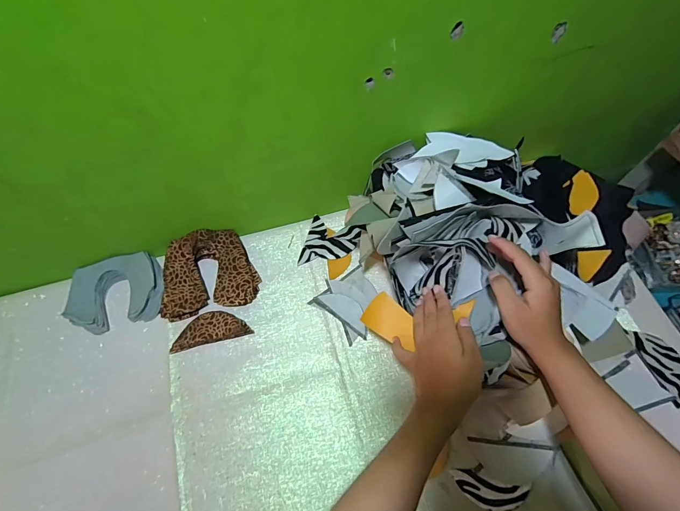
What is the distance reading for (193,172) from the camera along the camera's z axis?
19.61 inches

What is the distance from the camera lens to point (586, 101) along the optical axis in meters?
0.629

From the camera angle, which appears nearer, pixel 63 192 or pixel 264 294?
pixel 63 192

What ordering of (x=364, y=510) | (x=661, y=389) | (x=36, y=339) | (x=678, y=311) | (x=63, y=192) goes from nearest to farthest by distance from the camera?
(x=364, y=510)
(x=63, y=192)
(x=661, y=389)
(x=36, y=339)
(x=678, y=311)

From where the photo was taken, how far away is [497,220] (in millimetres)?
464

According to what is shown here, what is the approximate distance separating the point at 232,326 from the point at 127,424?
0.670 feet

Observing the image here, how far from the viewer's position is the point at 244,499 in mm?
473

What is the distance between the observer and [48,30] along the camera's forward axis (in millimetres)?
313

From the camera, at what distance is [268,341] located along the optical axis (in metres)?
0.569

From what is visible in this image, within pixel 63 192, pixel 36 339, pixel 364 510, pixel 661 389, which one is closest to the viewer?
pixel 364 510

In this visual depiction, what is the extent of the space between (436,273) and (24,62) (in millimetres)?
488

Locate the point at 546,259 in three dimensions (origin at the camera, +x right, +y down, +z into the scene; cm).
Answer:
(25.0, 0.5, 42.8)

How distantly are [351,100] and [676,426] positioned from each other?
635 millimetres

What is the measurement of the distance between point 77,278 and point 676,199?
4.125ft

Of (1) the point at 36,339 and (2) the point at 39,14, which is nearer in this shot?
(2) the point at 39,14

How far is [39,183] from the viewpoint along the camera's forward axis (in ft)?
1.445

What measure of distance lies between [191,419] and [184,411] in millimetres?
17

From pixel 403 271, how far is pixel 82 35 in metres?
0.450

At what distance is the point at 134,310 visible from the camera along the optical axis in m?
0.590

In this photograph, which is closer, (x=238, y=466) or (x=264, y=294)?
(x=238, y=466)

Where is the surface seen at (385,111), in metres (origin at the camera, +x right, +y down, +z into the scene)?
(0.063, -0.201, 0.491)

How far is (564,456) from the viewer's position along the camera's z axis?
0.483 m

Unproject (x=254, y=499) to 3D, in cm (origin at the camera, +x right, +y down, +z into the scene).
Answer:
(-11.6, 32.9, 47.3)
